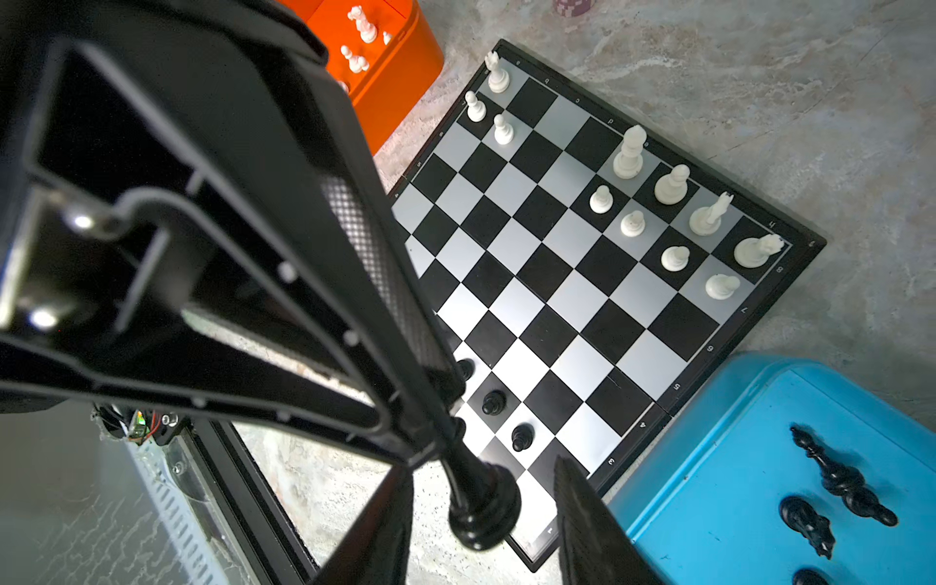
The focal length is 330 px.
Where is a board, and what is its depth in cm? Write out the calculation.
Location: (550, 334)
Endpoints: (407, 168), (680, 407)
Size in pixels = √((680 - 407)² + (407 - 168)²) = 363 px
Real size ≈ 27.6 cm
Depth = focal length × real size / size in pixels = 330 × 27.6 / 363 = 25.1 cm
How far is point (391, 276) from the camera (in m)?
0.076
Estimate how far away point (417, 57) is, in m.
0.292
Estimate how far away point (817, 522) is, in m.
0.184
